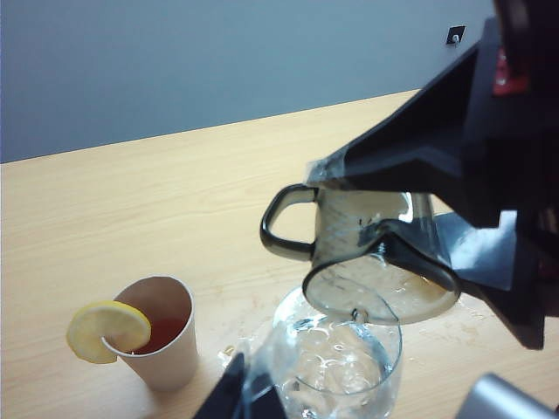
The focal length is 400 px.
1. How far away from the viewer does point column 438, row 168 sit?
11.0 centimeters
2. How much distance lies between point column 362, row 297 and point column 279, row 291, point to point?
29.2 centimeters
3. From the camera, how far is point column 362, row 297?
17.1 centimeters
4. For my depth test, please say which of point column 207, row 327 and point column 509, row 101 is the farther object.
Point column 207, row 327
